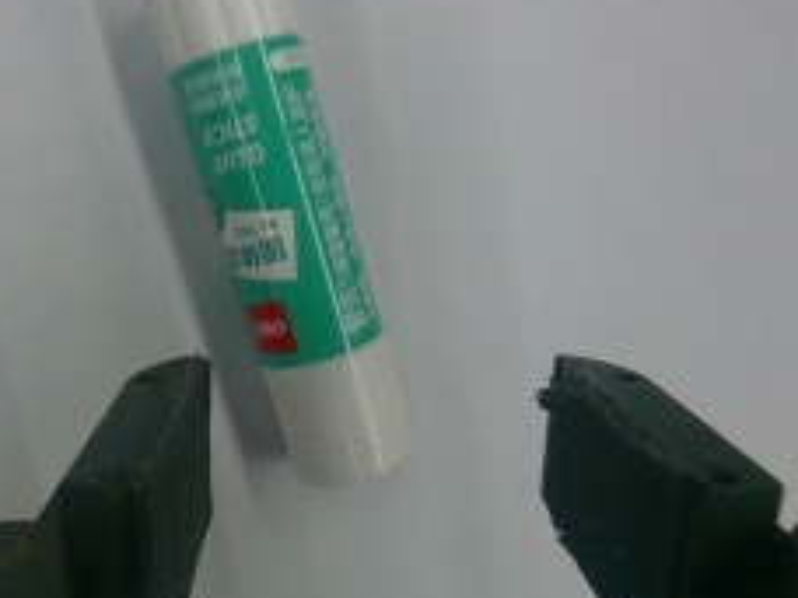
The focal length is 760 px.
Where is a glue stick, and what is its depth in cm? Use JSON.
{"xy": [222, 5], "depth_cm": 12.3}
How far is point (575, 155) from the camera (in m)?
0.186
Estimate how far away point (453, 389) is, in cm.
17.9
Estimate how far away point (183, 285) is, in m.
0.150
